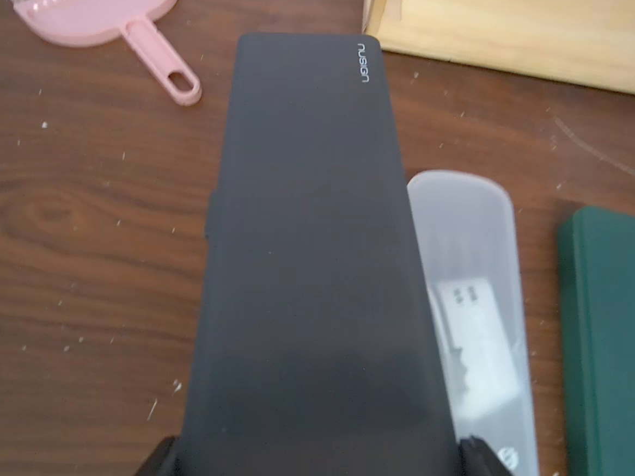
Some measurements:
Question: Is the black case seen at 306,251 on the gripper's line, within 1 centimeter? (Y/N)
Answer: N.

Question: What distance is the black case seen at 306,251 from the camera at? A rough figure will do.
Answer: 11 centimeters.

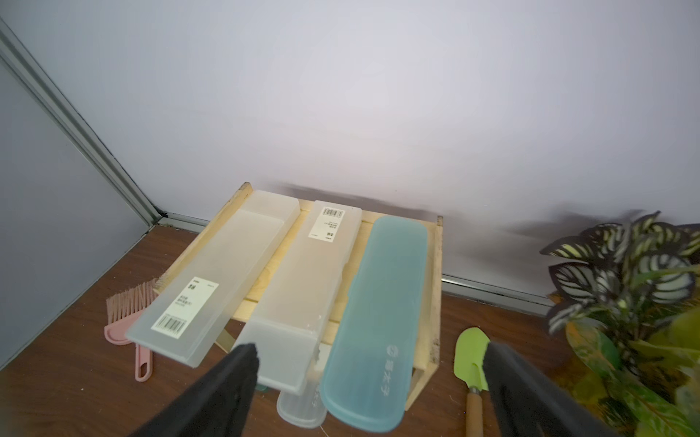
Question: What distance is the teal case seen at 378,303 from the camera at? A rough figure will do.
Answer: 27 centimeters.

